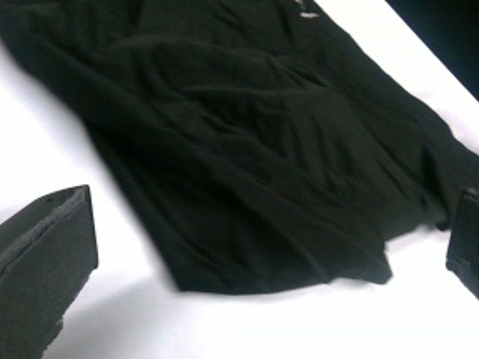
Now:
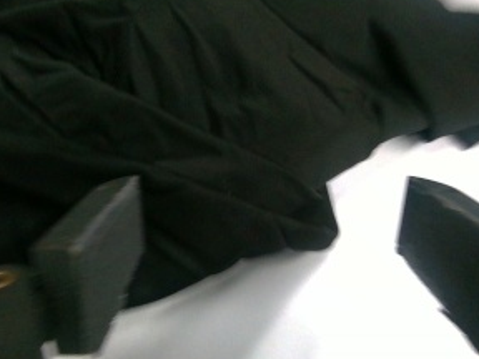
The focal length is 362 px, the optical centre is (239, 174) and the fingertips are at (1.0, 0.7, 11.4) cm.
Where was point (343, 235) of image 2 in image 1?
[395, 278]
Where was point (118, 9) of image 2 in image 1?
[280, 105]
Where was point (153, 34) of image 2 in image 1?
[299, 126]
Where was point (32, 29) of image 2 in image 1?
[218, 102]
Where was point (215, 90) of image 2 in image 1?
[331, 168]
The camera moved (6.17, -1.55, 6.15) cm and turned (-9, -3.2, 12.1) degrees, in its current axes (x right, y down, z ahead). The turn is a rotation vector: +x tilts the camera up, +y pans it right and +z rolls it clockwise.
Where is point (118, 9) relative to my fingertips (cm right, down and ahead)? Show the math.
Same point in image 1: (280, 105)
Lens distortion: small
Corrected for the turn = (280, 105) rotated by (9, 3.2, -12.1) degrees = (280, 34)
Parallax in x = 280 - 118 = 162 px
Pixels from centre = 280 - 239 = 41 px
Depth = (focal length * move right - pixels from centre * move ahead) / parallax = (362 * 6.17 - 41 * 6.15) / 162 = (2233.54 - 252.15) / 162 = 1981.39 / 162 = 12.2 cm
Right of the camera = (x - centre x) * depth / focal length = (118 - 239) * 12.2 / 362 = -4.1 cm
Down from the camera = (y - centre y) * depth / focal length = (9 - 174) * 12.2 / 362 = -5.6 cm
Offset = (right, down, depth) - fingertips = (-4.1, -5.6, 12.2) - (1.0, 0.7, 11.4) = (-5.1, -6.3, 0.8) cm
Between the fingers? no
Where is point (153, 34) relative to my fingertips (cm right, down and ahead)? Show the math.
Same point in image 1: (299, 126)
Lens distortion: small
Corrected for the turn = (299, 126) rotated by (9, 3.2, -12.1) degrees = (304, 52)
Parallax in x = 304 - 153 = 151 px
Pixels from centre = 304 - 239 = 65 px
Depth = (focal length * move right - pixels from centre * move ahead) / parallax = (362 * 6.17 - 65 * 6.15) / 151 = (2233.54 - 399.75) / 151 = 1833.79 / 151 = 12.1 cm
Right of the camera = (x - centre x) * depth / focal length = (153 - 239) * 12.1 / 362 = -2.9 cm
Down from the camera = (y - centre y) * depth / focal length = (34 - 174) * 12.1 / 362 = -4.7 cm
Offset = (right, down, depth) - fingertips = (-2.9, -4.7, 12.1) - (1.0, 0.7, 11.4) = (-3.9, -5.4, 0.7) cm
Between the fingers? no
